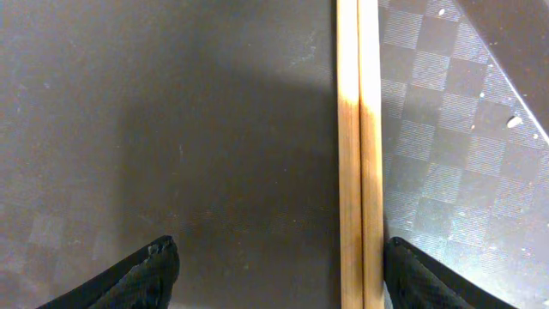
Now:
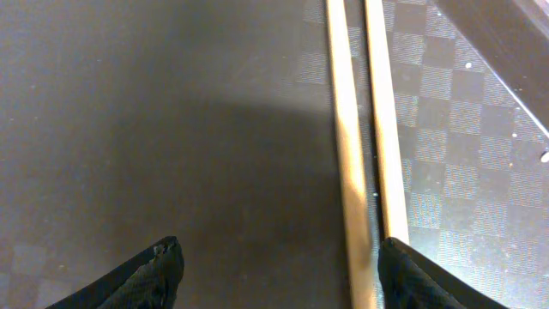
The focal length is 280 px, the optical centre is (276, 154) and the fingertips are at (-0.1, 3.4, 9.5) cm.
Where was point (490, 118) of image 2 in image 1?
[457, 74]
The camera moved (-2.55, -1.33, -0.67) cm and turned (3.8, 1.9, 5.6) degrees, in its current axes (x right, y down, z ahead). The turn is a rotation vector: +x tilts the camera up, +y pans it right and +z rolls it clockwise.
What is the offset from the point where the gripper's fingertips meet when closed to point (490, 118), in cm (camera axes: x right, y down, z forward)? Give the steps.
In image 1: (457, 74)
Lens distortion: small
Corrected for the turn = (457, 74) rotated by (-3.8, -1.9, -5.6) degrees = (434, 79)
Parallax in x = 434 - 490 = -56 px
Pixels from centre = 434 - 276 = 158 px
Depth = (focal length * move right - pixels from centre * move ahead) / parallax = (280 * (-2.55) - 158 * (-0.67)) / (-56) = (-714 - (-105.86)) / (-56) = -608.14 / (-56) = 10.9 cm
Right of the camera = (x - centre x) * depth / focal length = (490 - 276) * 10.9 / 280 = 8.3 cm
Down from the camera = (y - centre y) * depth / focal length = (118 - 154) * 10.9 / 280 = -1.4 cm
From the fingertips = (right, down, depth) - fingertips = (8.3, -1.4, 10.9) - (-0.1, 3.4, 9.5) = (8.4, -4.8, 1.4) cm
Between the fingers? no
